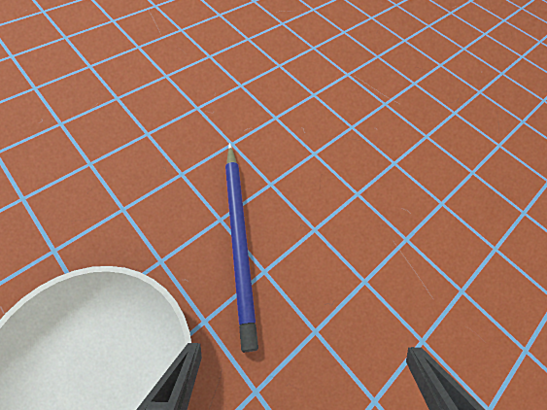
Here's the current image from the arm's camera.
hey which is further back, the pen near 240,257 or the spot at 183,333

pen near 240,257

Ranking the bowl near 74,356 and the spot at 376,116 by distance from the camera, which comes out farther?

spot at 376,116

Depth reading at the spot at 52,289? Measure in inches. Round it. Number only.

6

What's the camera's distance to the spot at 92,7? Measure in inches. Round it. Number only.

12

What depth does the camera see the spot at 191,15 at? Measure in inches. Round it. Number only.

12

which of the spot at 518,110 and the spot at 131,389 does the camera see from farther away

spot at 518,110

Length of the straight line joining the bowl near 74,356 and the pen near 240,257? Measure in inches. Round it. Number only.

4

